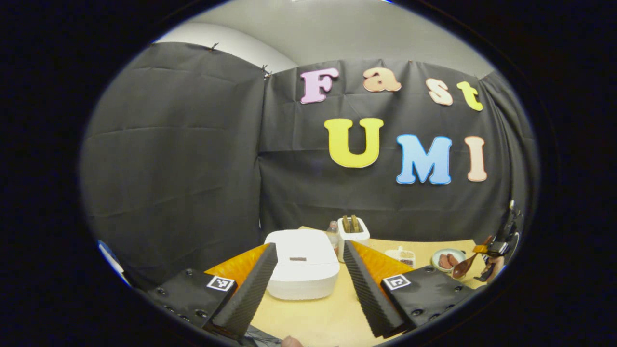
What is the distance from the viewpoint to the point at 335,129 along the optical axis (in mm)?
905

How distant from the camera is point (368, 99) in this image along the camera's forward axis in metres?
0.800

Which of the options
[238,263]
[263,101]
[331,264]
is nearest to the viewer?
[238,263]

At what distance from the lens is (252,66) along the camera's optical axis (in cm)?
96.2

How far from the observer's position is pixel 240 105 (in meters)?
0.942

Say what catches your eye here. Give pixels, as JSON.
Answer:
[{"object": "release button", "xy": [297, 259]}]

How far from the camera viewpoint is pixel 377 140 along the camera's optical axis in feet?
2.627

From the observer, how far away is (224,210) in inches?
33.63

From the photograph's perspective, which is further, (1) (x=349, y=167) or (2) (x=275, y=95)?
(2) (x=275, y=95)

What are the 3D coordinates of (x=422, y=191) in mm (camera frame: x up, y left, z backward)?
(-93, -652, -701)

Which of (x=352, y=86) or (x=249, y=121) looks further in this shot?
(x=249, y=121)

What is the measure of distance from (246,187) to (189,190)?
42.7 centimetres

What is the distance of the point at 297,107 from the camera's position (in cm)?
102.3

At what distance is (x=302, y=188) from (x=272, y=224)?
1.463ft

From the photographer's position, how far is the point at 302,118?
1.008m

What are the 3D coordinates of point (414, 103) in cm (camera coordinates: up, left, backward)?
(49.8, -62.8, -65.5)

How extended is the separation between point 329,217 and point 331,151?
478 mm

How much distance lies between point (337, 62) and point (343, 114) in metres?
0.560
